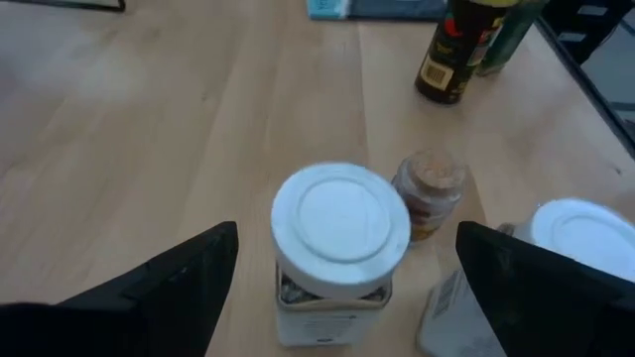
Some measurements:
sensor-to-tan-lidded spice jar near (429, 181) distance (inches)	7
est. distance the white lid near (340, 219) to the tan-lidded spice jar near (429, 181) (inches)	4
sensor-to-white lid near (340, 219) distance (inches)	4
